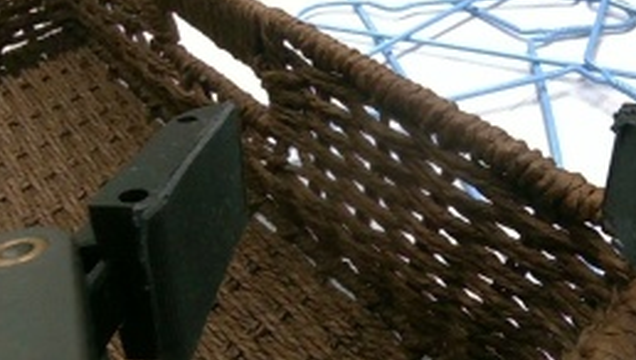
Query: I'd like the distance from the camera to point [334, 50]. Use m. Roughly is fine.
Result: That's 0.17 m.
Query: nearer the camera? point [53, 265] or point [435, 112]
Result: Point [53, 265] is closer.
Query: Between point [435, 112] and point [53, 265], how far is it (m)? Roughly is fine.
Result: About 0.10 m, straight-line.
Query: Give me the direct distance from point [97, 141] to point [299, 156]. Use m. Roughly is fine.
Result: Straight line: 0.15 m.
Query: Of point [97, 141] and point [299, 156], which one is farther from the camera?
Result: Point [97, 141], it's more distant.
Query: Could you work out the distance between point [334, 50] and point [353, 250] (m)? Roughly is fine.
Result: I get 0.08 m.
